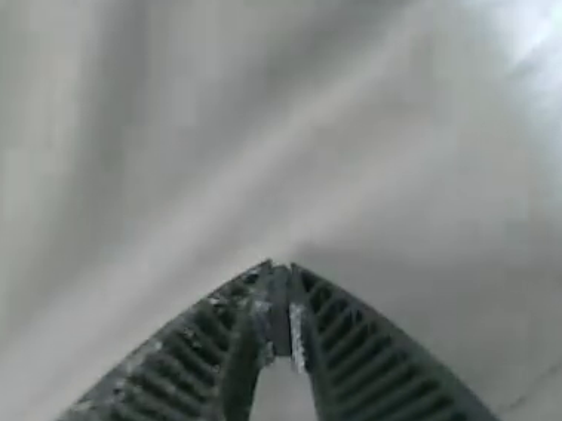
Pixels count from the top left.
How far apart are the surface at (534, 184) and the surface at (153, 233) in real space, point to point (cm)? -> 8.5 cm
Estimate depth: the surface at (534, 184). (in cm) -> 14.8 cm
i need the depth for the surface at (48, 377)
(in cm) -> 15.5 cm
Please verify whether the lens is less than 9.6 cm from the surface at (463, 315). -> No
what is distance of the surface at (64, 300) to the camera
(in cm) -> 15.1 cm
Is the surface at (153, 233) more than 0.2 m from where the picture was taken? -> No
